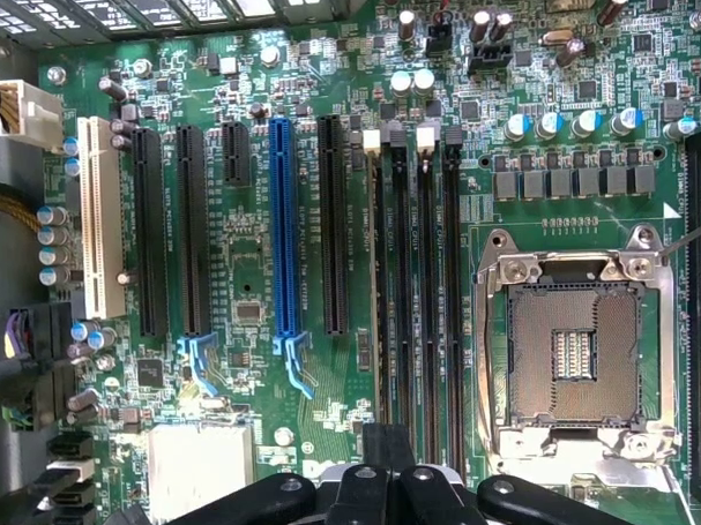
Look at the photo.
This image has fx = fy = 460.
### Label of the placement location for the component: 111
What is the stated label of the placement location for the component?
111

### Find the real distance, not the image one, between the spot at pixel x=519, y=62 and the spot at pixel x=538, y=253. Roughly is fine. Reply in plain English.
Just about 8 cm.

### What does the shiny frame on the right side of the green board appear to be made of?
Silver-coloured metal

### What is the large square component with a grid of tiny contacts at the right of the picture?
It is an empty processor socket.

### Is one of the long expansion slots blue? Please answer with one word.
Yes

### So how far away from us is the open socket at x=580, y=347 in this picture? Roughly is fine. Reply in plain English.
I'd say 18 cm.

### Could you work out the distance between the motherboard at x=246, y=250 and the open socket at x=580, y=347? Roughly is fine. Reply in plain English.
Looks like 15 cm.

